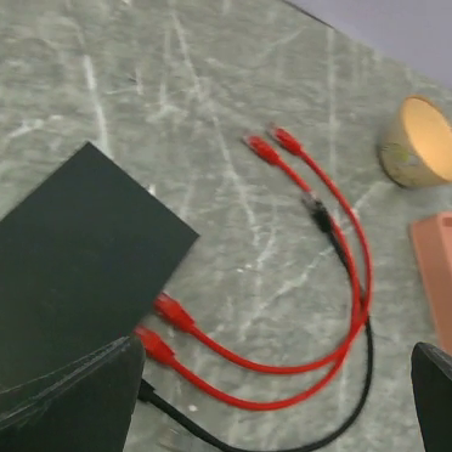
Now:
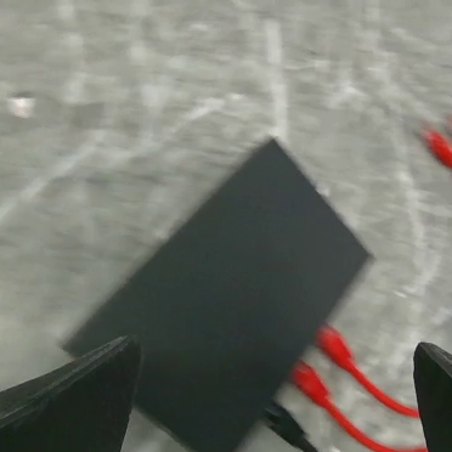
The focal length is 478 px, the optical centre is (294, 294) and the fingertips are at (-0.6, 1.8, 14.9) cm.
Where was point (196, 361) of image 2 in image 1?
[30, 328]
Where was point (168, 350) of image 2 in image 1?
[0, 319]
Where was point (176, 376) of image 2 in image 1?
[11, 340]
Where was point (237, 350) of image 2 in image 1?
[72, 318]
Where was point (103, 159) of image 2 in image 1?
out of view
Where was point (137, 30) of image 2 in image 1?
out of view
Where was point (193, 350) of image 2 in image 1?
[27, 319]
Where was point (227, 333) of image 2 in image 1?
[60, 304]
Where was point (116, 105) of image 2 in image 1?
out of view
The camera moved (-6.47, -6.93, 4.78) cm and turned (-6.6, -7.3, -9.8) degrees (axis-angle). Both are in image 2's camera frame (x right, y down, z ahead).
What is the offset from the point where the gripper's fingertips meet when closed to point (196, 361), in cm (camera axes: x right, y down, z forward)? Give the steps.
Same point in image 1: (30, 328)
Lens distortion: small
Without the rotation = (30, 328) rotated by (6.6, 7.3, 9.8) degrees = (106, 235)
Parallax in y = 235 − 361 = -126 px
Pixels from centre = 235 − 294 = -59 px
Depth = (focal length × move down − pixels from centre × move ahead) ÷ parallax = (478 × (-6.93) − (-59) × 4.78) ÷ (-126) = (-3312.54 − (-282.02)) ÷ (-126) = -3030.52 ÷ (-126) = 24.1 cm
Right of the camera = (x − centre x) × depth ÷ focal length = (196 − 294) × 24.1 ÷ 478 = -4.9 cm
Down from the camera = (y − centre y) × depth ÷ focal length = (361 − 294) × 24.1 ÷ 478 = 3.4 cm
Offset = (right, down, depth) − fingertips = (-4.9, 3.4, 24.1) − (-0.6, 1.8, 14.9) = (-4.3, 1.6, 9.2) cm
Between the fingers? no
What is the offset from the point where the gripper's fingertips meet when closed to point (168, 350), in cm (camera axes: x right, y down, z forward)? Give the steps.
Same point in image 1: (0, 319)
Lens distortion: small
Without the rotation = (0, 319) rotated by (6.6, 7.3, 9.8) degrees = (81, 222)
Parallax in y = 222 − 350 = -128 px
Pixels from centre = 222 − 294 = -72 px
Depth = (focal length × move down − pixels from centre × move ahead) ÷ parallax = (478 × (-6.93) − (-72) × 4.78) ÷ (-128) = (-3312.54 − (-344.16)) ÷ (-128) = -2968.38 ÷ (-128) = 23.2 cm
Right of the camera = (x − centre x) × depth ÷ focal length = (168 − 294) × 23.2 ÷ 478 = -6.1 cm
Down from the camera = (y − centre y) × depth ÷ focal length = (350 − 294) × 23.2 ÷ 478 = 2.7 cm
Offset = (right, down, depth) − fingertips = (-6.1, 2.7, 23.2) − (-0.6, 1.8, 14.9) = (-5.5, 0.9, 8.3) cm
Between the fingers? no
